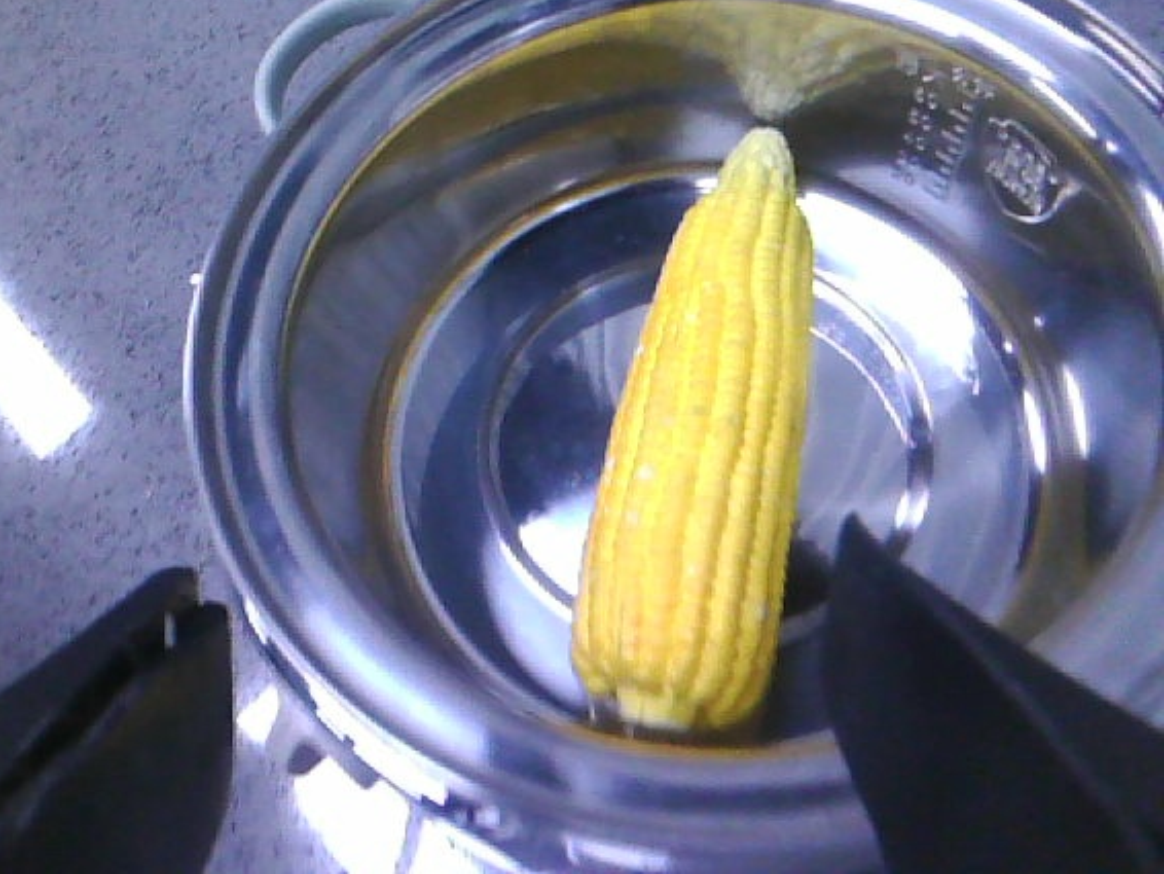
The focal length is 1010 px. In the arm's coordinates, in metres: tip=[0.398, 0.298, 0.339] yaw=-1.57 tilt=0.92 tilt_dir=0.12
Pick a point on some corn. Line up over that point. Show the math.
Corn: pixel (681, 580)
Spot straight below the gripper: (599, 767)
Offset right in the image ≈ 0.019 m
Offset up in the image ≈ 0.046 m
Image right, in the arm's axes = (cos(yaw), sin(yaw)) = (cos(-1.57), sin(-1.57)) = (0.001, -1.000)
Image up, in the arm's axes = (-sin(yaw), cos(yaw)) = (1.000, 0.001)
Move = offset right × image right + offset up × image up = 0.019 × (0.001, -1.000) + 0.046 × (1.000, 0.001) = (0.046, -0.019) m
Goal = tip + move = (0.398, 0.298) + (0.046, -0.019) = (0.444, 0.279) m
Distance to move = √(0.046² + (-0.019)²) = 0.050 m
Lined up already (within 0.02 m)? 0.050 ≥ 0.02, so no
